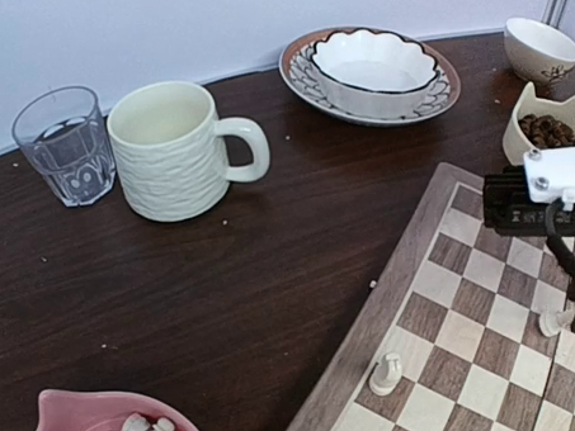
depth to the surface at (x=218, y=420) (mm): 257
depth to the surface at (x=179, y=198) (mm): 341
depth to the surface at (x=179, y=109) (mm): 363
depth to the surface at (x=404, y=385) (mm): 249
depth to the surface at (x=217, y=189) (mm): 364
